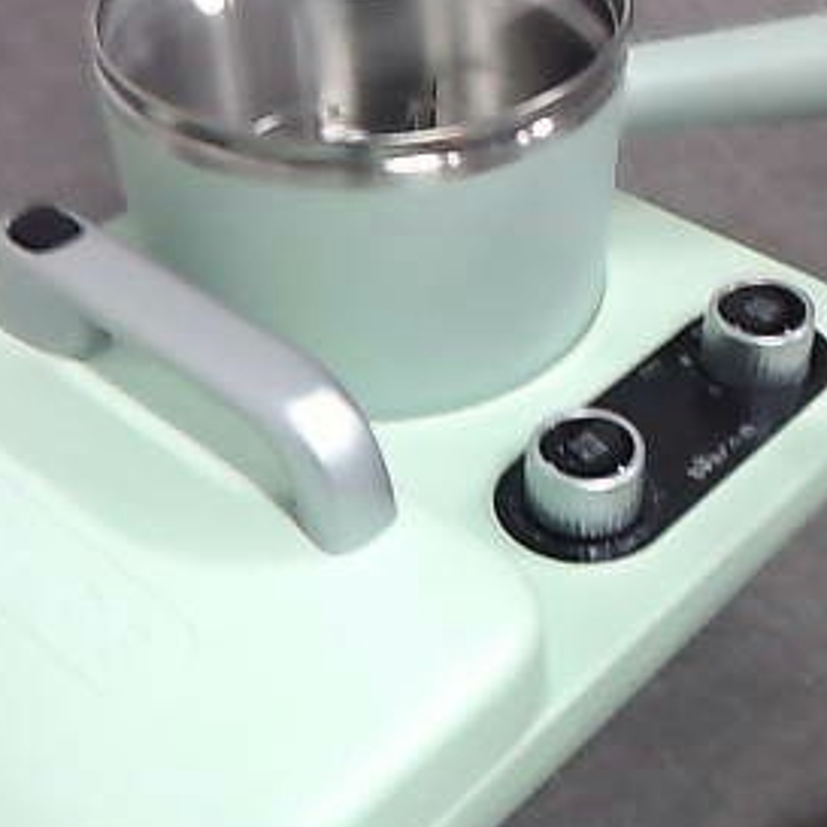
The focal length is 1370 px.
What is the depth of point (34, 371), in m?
0.388
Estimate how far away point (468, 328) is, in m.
0.397
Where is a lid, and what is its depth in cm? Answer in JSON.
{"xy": [352, 28], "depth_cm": 39.2}
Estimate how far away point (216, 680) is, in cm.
31.3
